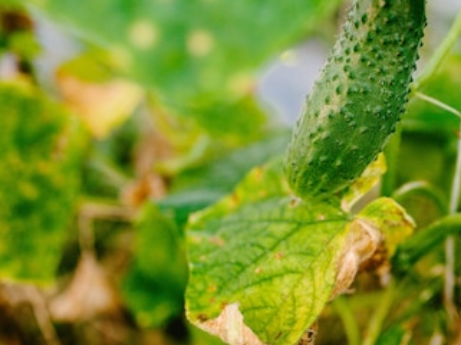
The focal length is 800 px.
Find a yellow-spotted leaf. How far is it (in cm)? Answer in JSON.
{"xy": [277, 263], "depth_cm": 36.0}
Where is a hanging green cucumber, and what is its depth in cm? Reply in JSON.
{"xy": [361, 84], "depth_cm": 33.8}
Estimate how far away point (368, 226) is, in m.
0.353
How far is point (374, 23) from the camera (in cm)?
34.0
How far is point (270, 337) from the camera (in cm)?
34.0
